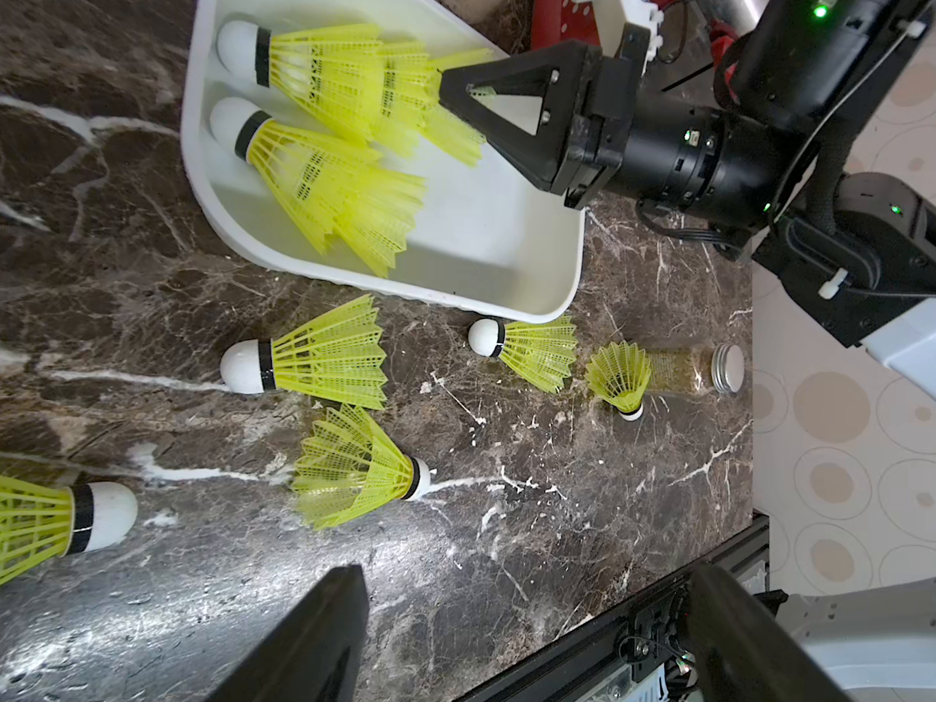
Give me the width of the neon yellow-green plastic shuttlecock @ column 617, row 373, please. In millimetres, please.
Answer:
My estimate is 59 millimetres.
For the shallow white plastic storage box and the neon yellow-green plastic shuttlecock @ column 617, row 373, whose distance to the camera is larger?
Answer:
The neon yellow-green plastic shuttlecock lies farther out.
